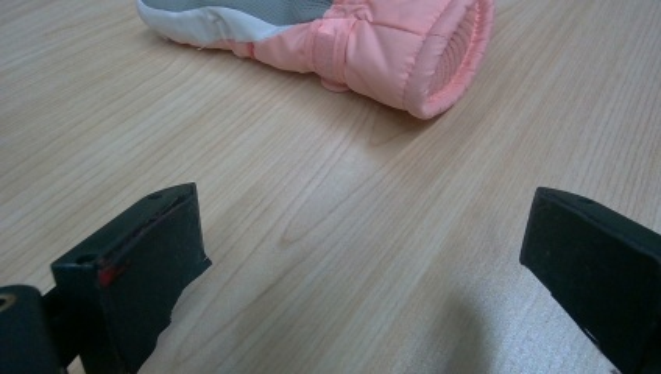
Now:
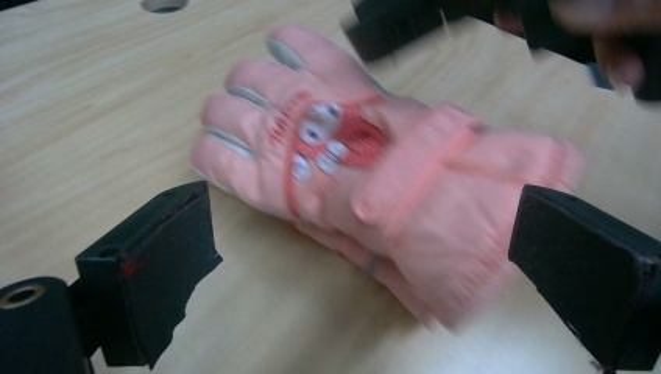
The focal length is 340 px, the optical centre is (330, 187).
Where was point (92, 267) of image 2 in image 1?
on the gripper
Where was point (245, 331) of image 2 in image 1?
[194, 161]
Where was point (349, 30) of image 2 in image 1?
moved
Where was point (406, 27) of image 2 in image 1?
moved
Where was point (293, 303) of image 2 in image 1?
[253, 132]
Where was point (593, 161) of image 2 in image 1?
out of view
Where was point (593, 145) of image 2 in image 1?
out of view
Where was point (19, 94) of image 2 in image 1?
out of view
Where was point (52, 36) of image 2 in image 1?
out of view
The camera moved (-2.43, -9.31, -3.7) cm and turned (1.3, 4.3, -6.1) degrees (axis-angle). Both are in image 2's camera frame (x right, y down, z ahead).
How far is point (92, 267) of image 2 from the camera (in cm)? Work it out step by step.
Match in image 1: it moves with the camera, so can't triangulate
Depth by eye ~ 6.0 cm
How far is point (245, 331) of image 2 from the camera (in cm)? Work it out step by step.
Match in image 1: (194, 161)
Lens distortion: small
With the camera's turn undone = (194, 161) rotated by (-1.3, -4.3, 6.1) degrees = (167, 152)
Parallax in y = 152 - 331 = -179 px
Pixels from centre = 152 - 187 = -35 px
Depth = (focal length * move down - pixels from centre * move ahead) / parallax = (340 * (-9.31) - (-35) * (-3.7)) / (-179) = (-3165.4 - 129.5) / (-179) = -3294.9 / (-179) = 18.4 cm
